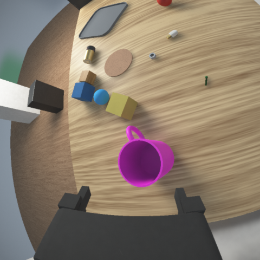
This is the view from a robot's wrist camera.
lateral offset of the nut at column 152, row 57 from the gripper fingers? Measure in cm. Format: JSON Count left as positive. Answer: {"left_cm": -4.1}
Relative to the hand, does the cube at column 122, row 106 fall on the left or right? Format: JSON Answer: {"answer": "left"}
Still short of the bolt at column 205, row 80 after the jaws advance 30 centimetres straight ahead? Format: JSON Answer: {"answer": false}
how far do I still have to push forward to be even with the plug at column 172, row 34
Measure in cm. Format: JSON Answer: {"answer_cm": 24.8}
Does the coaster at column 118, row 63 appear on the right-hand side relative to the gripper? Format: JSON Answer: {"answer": false}
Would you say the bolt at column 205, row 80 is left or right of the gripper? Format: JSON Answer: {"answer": "right"}
